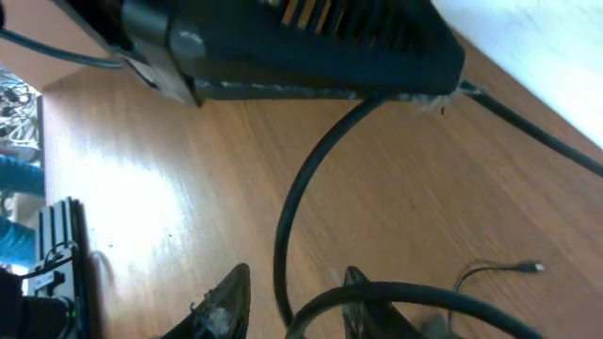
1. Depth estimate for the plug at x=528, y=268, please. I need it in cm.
36.6 cm
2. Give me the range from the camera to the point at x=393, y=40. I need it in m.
0.086 m
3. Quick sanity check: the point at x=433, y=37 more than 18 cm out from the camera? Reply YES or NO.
NO
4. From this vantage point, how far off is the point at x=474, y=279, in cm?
37.0 cm
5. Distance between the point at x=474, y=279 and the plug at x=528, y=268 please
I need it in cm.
6.4 cm
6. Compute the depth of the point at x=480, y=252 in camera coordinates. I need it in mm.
383 mm
